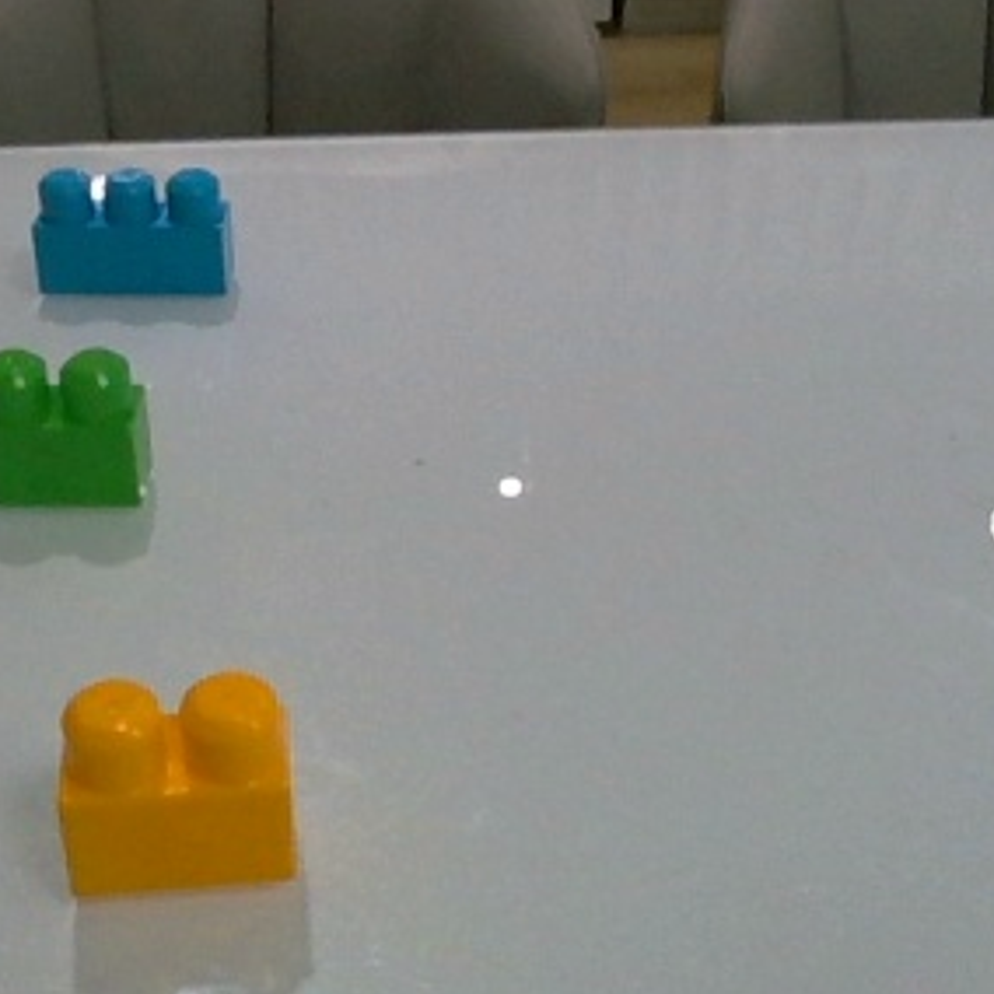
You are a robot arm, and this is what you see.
Question: What would the blue three-stud brick measure tip to tip? Tell me briefly.
Answer: Maybe 9.9cm.

Question: Check whether the width of the blue three-stud brick is under 10cm.
Answer: Yep.

